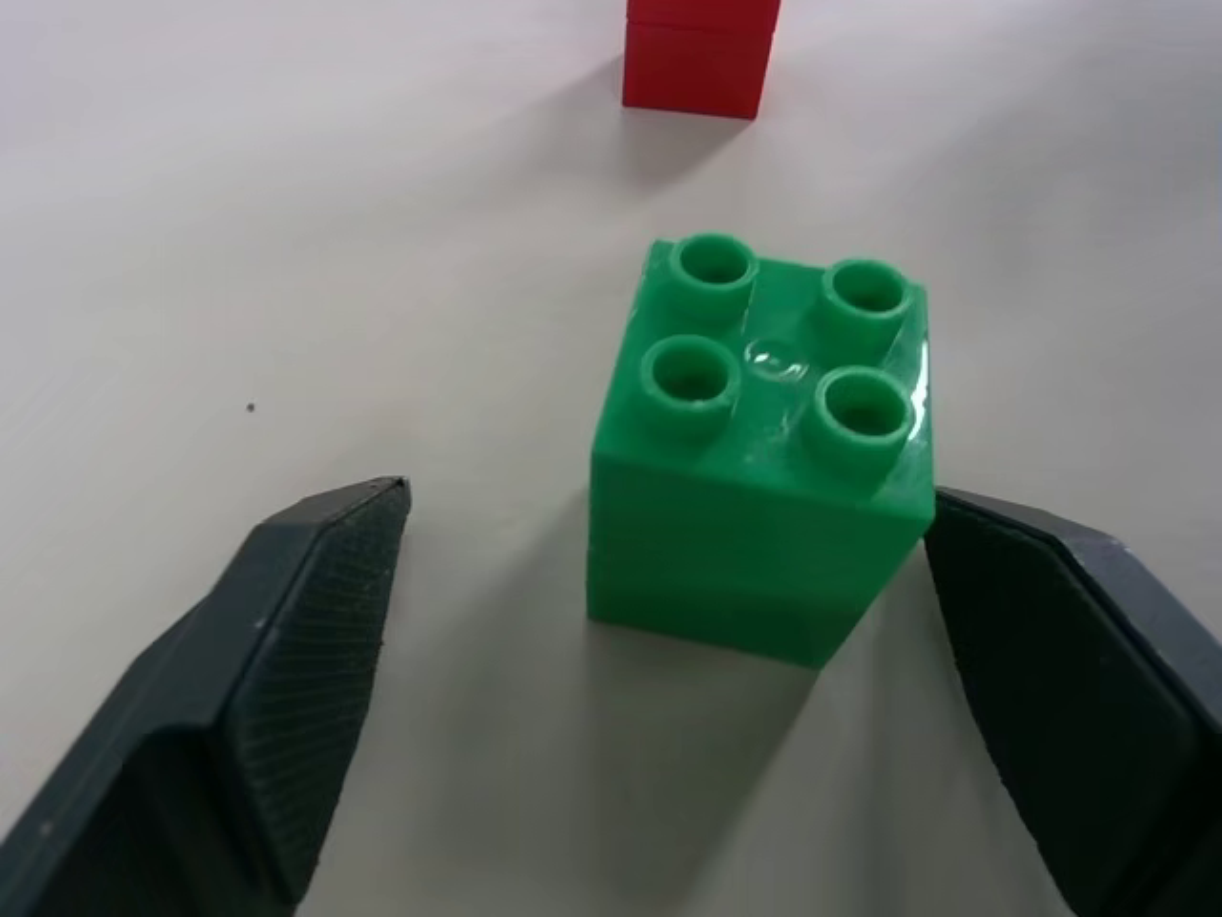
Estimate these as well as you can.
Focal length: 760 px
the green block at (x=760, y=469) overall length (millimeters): 47
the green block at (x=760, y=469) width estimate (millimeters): 32
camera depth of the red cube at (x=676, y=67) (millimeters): 169
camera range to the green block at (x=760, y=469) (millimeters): 72
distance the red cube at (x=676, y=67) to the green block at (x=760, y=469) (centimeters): 13.2
